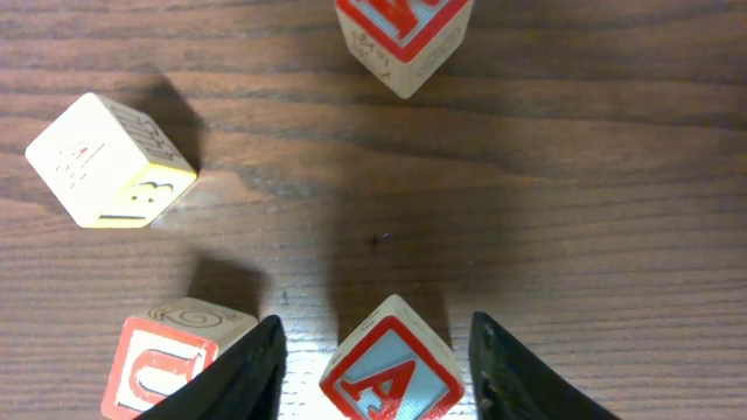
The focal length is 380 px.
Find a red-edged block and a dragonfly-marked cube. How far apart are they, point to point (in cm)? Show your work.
Red-edged block: at (392, 377), depth ~ 10.0 cm
Dragonfly-marked cube: at (114, 170), depth ~ 11.2 cm
Difference across the image ~ 9.9 cm
Depth difference = 11.2 - 10.0 = 1.2 cm
Straight-line distance = sqrt(difference across the image**2 + depth difference**2) = sqrt(9.9**2 + 1.2**2) = 10.0 cm
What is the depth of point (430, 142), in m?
0.13
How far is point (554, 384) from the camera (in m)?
0.06
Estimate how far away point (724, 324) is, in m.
0.12
